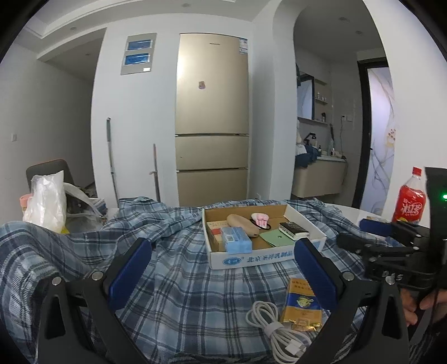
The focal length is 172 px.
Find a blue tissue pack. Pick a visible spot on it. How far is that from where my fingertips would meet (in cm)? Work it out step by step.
Where the fingertips would meet: pixel (223, 233), depth ≈ 13.1 cm
Blue tissue pack: pixel (236, 239), depth ≈ 27.5 cm
Ahead = object depth - fingertip depth = 27.5 - 13.1 = 14.4 cm
Right of the fingertips ≈ 2.1 cm
Down from the fingertips ≈ 4.8 cm
Total distance = √(ahead² + right² + down²) = √(14.4² + 2.1² + 4.8²) = 15.3 cm
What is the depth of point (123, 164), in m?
1.50
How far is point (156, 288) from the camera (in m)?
0.20
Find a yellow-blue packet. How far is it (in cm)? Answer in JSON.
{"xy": [301, 305], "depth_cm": 17.5}
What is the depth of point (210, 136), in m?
1.15
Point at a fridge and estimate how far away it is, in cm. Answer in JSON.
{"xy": [212, 120], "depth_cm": 112.2}
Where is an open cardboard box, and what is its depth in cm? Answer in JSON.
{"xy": [251, 258], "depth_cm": 27.7}
